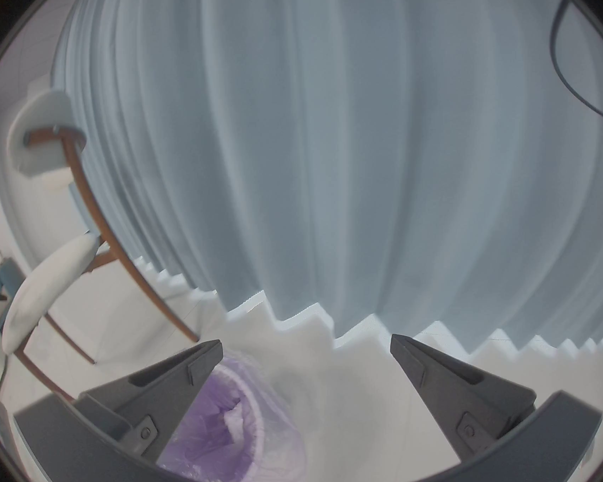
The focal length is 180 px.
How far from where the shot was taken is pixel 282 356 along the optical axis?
46.1 cm

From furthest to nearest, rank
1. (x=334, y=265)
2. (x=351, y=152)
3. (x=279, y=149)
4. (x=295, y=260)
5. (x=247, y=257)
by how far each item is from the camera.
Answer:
(x=247, y=257) > (x=295, y=260) > (x=334, y=265) > (x=279, y=149) > (x=351, y=152)

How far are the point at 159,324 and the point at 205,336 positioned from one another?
9.97 inches

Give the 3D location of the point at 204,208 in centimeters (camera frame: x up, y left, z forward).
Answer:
(8.3, 24.1, 42.1)

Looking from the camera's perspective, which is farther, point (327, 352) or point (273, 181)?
point (327, 352)

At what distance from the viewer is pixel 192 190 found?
39.1 centimetres

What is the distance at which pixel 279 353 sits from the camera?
46.9cm

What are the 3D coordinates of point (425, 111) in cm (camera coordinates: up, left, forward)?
(18.1, -16.7, 19.0)

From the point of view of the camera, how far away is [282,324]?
0.55 meters

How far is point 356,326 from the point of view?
50.0cm

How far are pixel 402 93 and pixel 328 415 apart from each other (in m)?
0.64

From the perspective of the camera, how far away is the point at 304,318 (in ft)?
1.82

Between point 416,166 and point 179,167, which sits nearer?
point 416,166

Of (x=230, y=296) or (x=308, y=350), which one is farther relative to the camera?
(x=230, y=296)

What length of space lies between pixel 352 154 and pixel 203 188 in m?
0.36

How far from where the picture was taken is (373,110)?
19.1 cm

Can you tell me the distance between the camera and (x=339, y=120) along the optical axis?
0.20 m

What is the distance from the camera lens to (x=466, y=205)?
0.18 metres

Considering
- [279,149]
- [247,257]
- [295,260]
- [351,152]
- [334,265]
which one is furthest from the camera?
[247,257]

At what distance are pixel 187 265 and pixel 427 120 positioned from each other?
2.451 feet

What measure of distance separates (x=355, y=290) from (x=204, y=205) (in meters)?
0.41

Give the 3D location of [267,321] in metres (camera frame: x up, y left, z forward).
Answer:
(-0.266, 0.116, 0.567)

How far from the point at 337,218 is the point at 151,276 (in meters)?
1.07
